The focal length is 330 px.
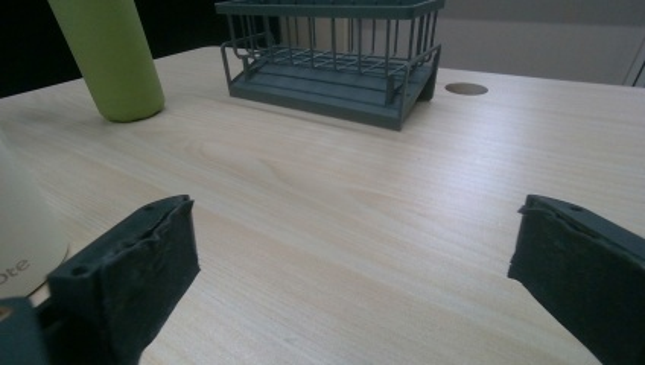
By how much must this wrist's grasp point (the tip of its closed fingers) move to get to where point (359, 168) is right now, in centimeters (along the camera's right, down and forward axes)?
(2.0, -1.8, 14.3)

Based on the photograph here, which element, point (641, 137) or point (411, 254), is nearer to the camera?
point (411, 254)

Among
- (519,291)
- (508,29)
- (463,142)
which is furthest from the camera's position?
(508,29)

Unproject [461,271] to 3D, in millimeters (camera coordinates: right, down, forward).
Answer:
(70, 45, 166)

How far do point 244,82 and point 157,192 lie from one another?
212 mm

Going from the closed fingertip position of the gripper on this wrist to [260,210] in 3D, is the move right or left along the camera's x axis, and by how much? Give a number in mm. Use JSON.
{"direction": "left", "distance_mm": 49}

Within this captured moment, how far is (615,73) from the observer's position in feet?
4.034

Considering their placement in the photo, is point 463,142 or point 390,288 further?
point 463,142

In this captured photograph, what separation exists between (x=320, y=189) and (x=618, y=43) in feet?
4.961

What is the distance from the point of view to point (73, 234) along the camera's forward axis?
0.202m

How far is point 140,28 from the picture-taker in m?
0.339

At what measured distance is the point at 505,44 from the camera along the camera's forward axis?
53.41 inches

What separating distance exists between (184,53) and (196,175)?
49.8cm

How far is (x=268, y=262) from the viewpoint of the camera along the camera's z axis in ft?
0.578

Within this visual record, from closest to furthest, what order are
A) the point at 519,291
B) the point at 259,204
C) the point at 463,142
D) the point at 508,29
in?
1. the point at 519,291
2. the point at 259,204
3. the point at 463,142
4. the point at 508,29

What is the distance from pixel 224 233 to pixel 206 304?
0.166ft

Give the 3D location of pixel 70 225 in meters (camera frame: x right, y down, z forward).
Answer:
(-0.161, 0.028, 0.210)

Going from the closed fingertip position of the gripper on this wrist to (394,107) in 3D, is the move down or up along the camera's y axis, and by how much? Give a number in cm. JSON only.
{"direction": "up", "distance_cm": 7.8}

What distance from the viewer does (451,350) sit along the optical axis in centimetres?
13.2

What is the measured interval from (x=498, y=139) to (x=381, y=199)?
14.2cm

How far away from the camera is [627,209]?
0.663 feet

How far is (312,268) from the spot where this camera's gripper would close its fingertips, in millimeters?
72

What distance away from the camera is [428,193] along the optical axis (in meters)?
0.223

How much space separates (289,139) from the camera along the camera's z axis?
1.000 feet

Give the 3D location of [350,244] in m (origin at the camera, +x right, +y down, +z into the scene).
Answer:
(0.016, 0.035, 0.186)

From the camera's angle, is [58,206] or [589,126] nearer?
[58,206]

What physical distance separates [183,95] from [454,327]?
1.342ft
